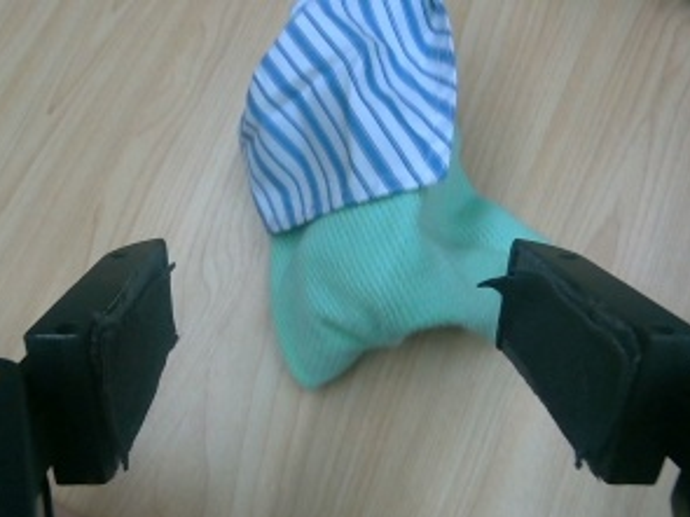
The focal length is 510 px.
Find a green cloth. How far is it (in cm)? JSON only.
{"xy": [380, 270], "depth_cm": 18.4}
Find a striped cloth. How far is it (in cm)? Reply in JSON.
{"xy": [352, 92], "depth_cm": 19.2}
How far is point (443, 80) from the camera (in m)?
0.189
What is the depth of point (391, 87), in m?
0.190
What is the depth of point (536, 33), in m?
0.250
